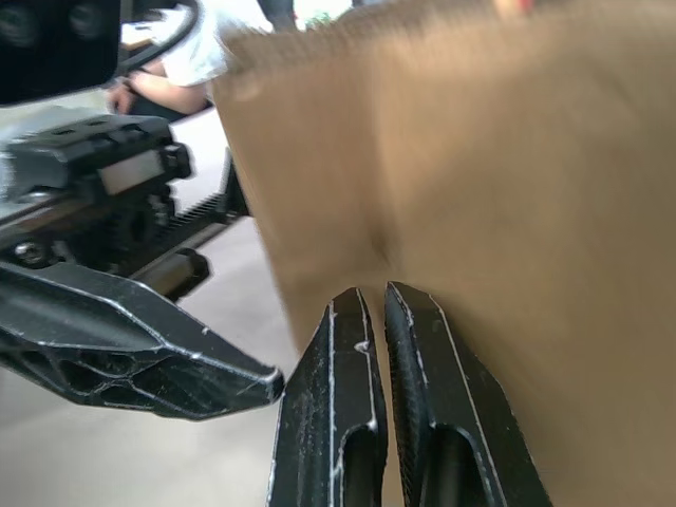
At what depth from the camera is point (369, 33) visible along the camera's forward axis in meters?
0.08

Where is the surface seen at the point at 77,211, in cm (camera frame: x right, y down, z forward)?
(-6.5, -1.1, 10.5)

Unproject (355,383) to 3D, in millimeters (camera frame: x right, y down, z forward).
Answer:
(4, 20, 64)

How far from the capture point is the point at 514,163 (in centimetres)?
7.2

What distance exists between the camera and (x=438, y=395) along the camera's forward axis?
62 millimetres

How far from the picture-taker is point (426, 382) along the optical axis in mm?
63

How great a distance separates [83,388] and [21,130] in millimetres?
75

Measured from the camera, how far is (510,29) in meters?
0.07

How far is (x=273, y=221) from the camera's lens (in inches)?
3.91

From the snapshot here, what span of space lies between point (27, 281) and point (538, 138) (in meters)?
0.10

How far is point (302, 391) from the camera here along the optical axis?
0.215 feet

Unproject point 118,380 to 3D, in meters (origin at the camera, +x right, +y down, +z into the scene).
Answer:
(-0.043, 0.025, 0.082)

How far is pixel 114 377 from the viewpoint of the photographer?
0.269 feet

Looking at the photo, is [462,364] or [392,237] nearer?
[462,364]

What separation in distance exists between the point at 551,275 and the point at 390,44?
0.05 metres

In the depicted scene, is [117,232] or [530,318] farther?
[117,232]

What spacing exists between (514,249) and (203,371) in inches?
2.45

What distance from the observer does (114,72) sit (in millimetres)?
114
